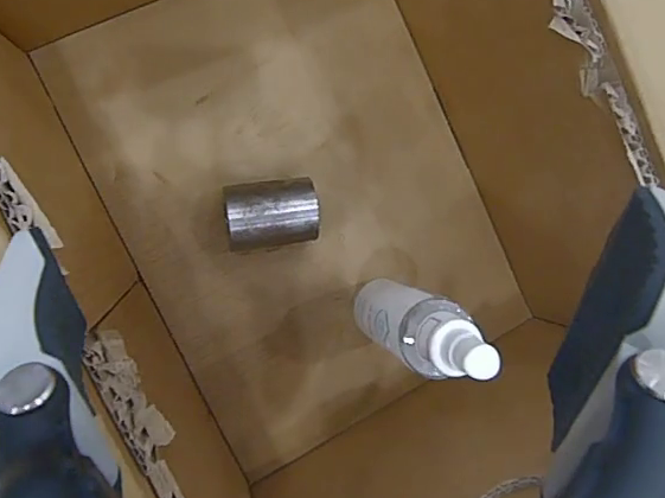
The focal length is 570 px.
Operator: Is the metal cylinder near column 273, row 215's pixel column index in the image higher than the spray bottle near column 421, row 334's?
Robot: no
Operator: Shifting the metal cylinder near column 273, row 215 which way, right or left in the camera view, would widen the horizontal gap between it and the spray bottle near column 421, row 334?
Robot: left
